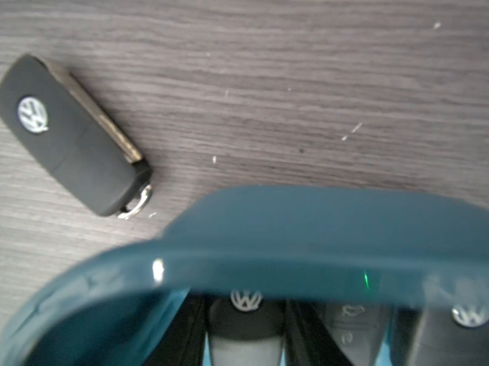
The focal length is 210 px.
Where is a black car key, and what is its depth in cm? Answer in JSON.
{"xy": [58, 122], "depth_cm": 8.0}
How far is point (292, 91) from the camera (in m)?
0.08
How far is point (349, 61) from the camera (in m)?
0.08
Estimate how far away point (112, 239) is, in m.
0.11
